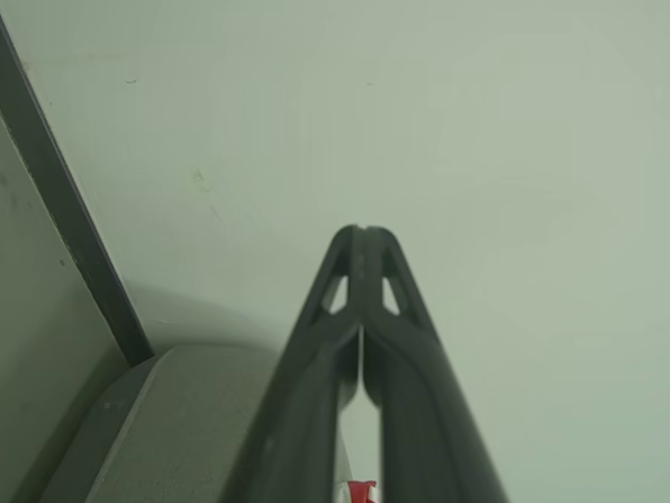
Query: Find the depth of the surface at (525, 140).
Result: about 56.0 cm
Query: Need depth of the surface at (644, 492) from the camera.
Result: about 89.4 cm
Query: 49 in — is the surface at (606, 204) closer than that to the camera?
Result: yes
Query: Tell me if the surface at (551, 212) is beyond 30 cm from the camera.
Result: yes
